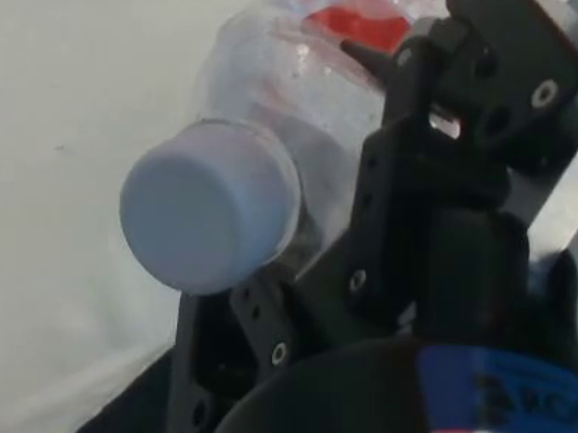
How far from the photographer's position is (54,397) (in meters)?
0.847

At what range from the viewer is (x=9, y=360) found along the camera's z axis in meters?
0.710

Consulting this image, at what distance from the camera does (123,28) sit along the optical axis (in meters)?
0.434

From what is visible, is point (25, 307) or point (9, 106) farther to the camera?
point (25, 307)

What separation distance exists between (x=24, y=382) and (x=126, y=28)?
1.433ft

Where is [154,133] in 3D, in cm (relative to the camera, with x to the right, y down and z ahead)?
(-8.1, -5.0, 53.4)

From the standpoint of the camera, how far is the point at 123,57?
1.488ft

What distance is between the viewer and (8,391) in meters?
0.766

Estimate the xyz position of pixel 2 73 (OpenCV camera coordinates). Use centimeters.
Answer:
(-13.5, -6.7, 41.3)

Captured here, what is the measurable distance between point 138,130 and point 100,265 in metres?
0.164

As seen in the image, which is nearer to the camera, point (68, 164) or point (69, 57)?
point (69, 57)

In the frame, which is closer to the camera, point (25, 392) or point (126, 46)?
point (126, 46)

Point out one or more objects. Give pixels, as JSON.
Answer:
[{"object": "pale cap", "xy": [209, 211]}]

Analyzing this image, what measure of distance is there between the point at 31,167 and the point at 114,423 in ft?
2.048

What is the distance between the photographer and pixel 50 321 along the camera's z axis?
0.685 m

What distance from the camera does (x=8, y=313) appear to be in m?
0.636

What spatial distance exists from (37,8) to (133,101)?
109mm

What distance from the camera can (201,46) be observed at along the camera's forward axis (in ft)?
1.581
